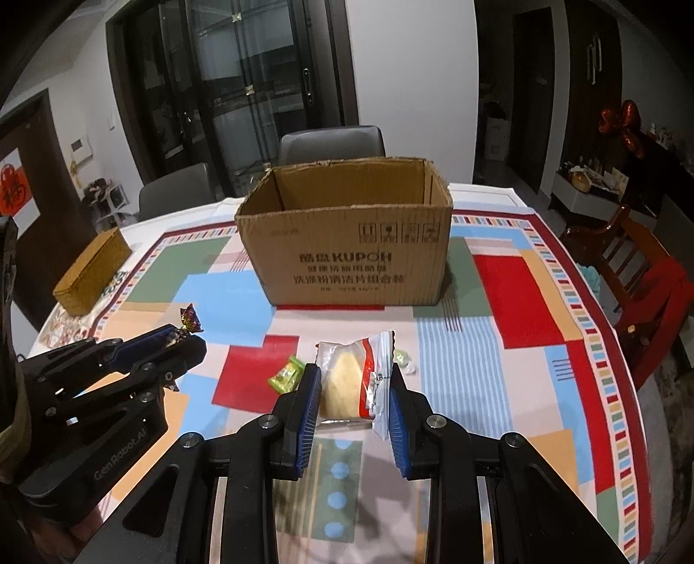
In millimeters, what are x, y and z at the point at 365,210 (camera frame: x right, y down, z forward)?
(14, -83, 244)

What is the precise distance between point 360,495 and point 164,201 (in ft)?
3.394

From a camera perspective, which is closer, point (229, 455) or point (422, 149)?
point (229, 455)

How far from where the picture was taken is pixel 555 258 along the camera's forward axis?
1.258ft

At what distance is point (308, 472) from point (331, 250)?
231mm

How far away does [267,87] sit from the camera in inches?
41.65

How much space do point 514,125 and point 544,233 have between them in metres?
3.105

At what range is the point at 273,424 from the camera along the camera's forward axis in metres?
0.077

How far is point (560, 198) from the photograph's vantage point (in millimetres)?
1661

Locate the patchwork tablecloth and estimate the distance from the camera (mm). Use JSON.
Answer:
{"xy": [511, 303], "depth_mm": 329}

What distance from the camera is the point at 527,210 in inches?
20.05

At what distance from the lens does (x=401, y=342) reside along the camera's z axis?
312mm

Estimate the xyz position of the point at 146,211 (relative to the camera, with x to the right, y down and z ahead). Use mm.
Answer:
(-781, -331, 764)

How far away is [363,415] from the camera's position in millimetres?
107

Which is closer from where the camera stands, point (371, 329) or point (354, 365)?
point (354, 365)

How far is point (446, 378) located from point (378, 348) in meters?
0.196

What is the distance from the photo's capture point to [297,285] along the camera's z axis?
33.3 centimetres

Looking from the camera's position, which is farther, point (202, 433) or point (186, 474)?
point (202, 433)

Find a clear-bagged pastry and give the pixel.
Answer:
[348, 381]
